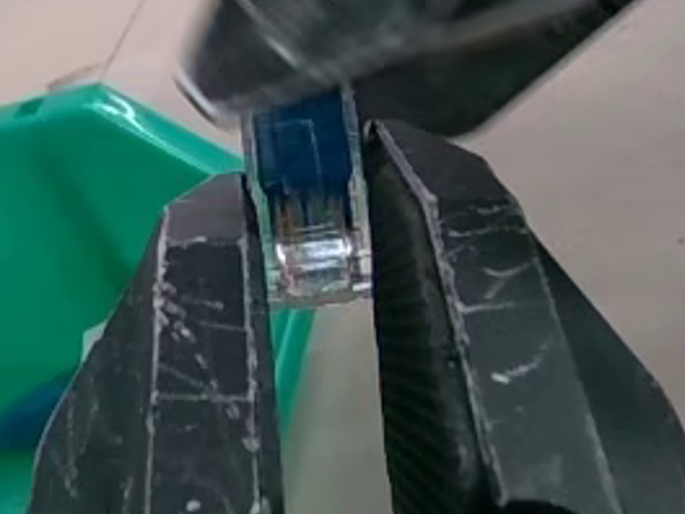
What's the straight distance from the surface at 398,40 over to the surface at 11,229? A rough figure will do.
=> 0.18 meters
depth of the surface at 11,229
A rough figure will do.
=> 0.24 meters
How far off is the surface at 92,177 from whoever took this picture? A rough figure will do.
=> 0.23 meters
